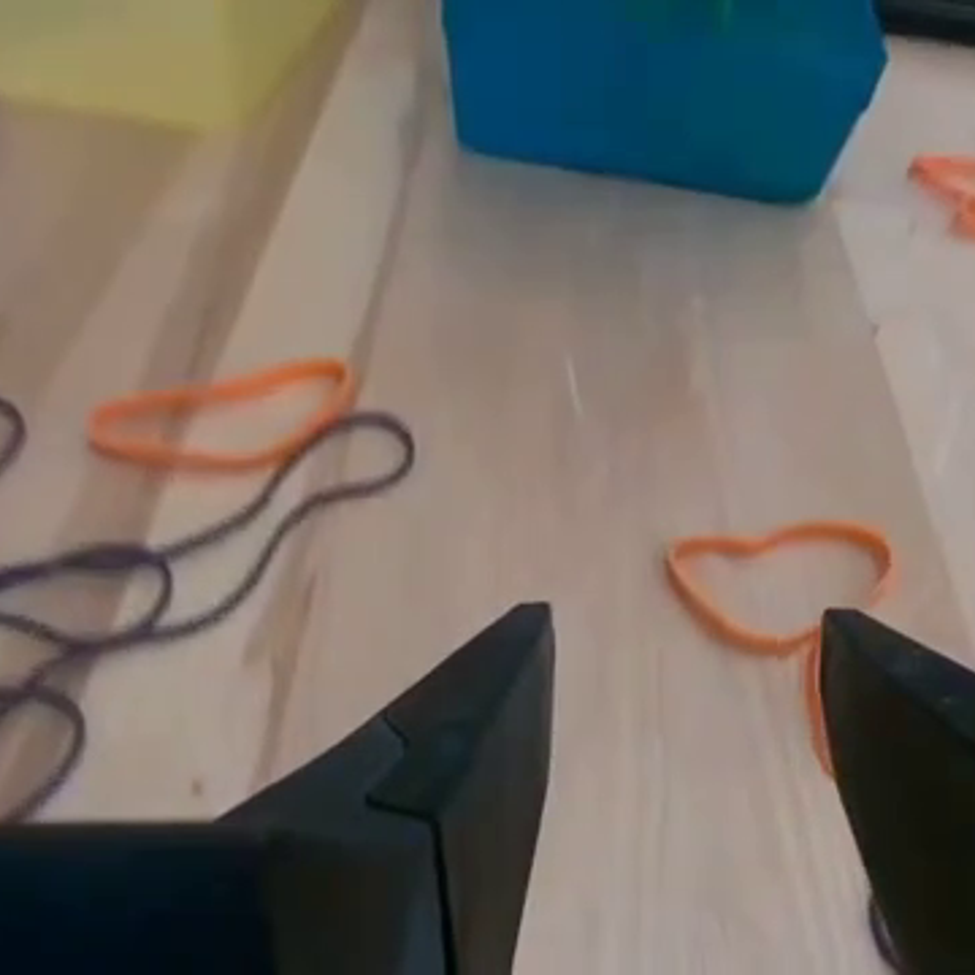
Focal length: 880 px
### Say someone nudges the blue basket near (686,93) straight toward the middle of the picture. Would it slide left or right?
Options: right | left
left

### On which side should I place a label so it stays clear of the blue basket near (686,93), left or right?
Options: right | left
left

